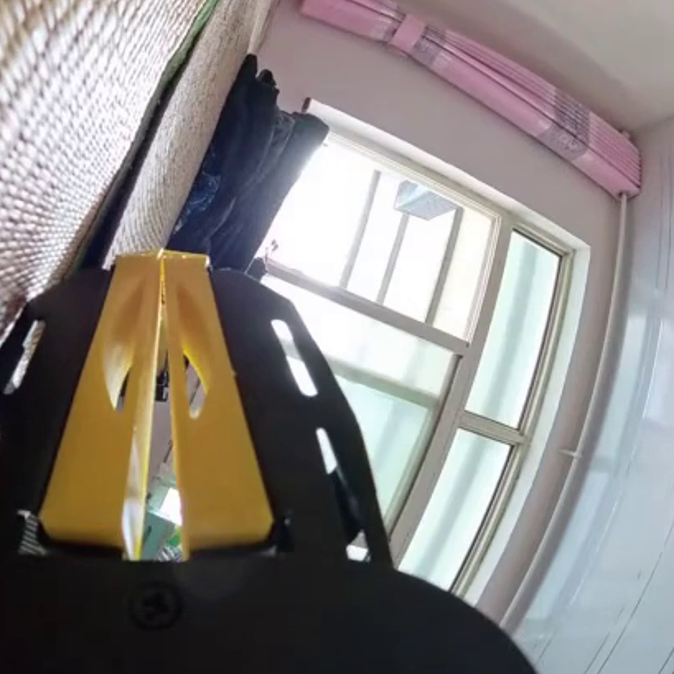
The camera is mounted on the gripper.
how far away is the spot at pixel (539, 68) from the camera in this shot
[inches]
128.9 inches
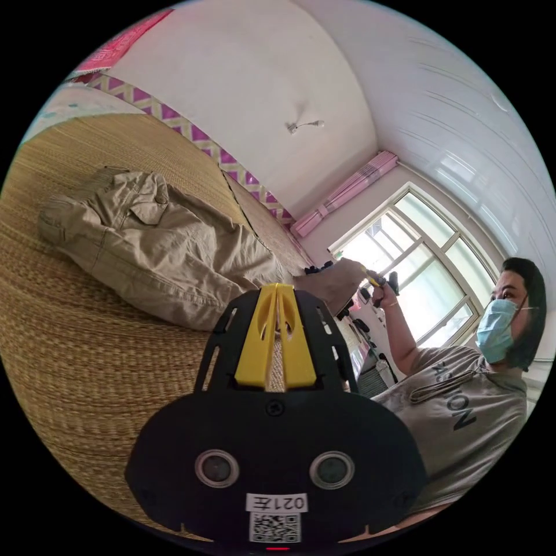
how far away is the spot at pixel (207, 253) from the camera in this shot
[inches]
18.1 inches
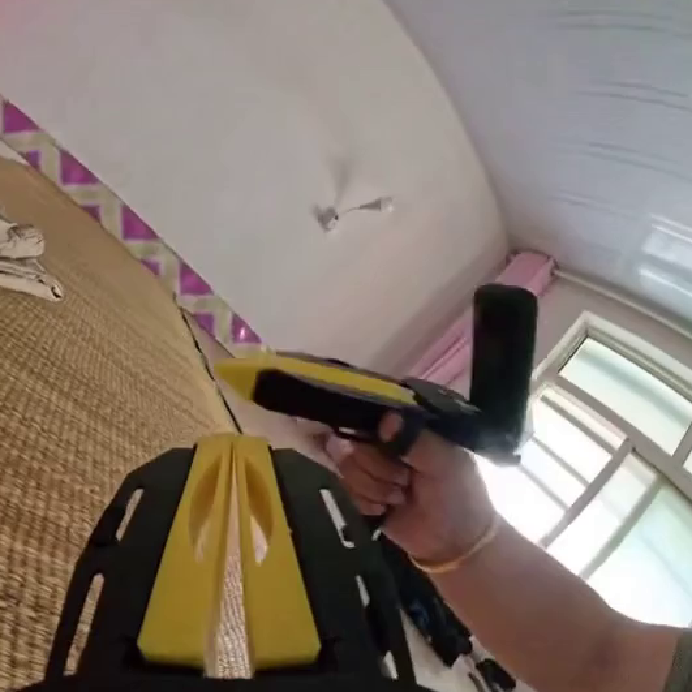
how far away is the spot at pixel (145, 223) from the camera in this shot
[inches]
89.4 inches
